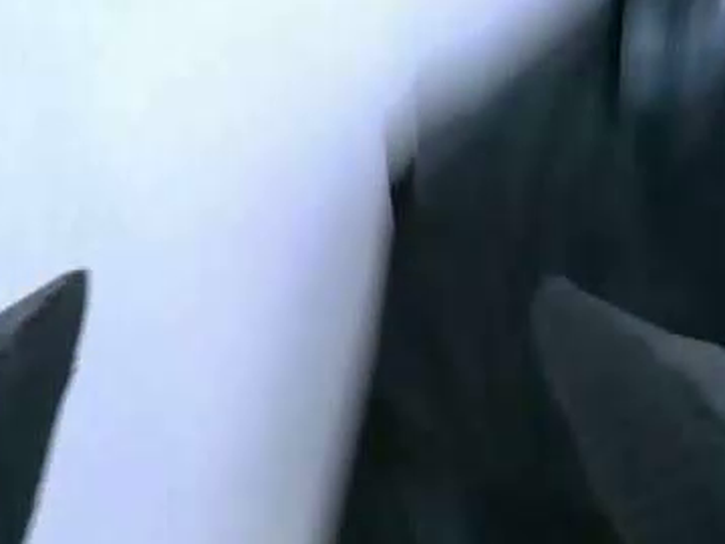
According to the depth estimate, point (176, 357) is 44.2 centimetres from the camera.
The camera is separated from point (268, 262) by 44.7 centimetres.
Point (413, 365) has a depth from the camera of 43.0 centimetres.
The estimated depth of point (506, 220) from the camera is 42.5 centimetres.
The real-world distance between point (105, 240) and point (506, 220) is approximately 25.6 centimetres.
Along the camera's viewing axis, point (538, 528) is 47.0 centimetres out.
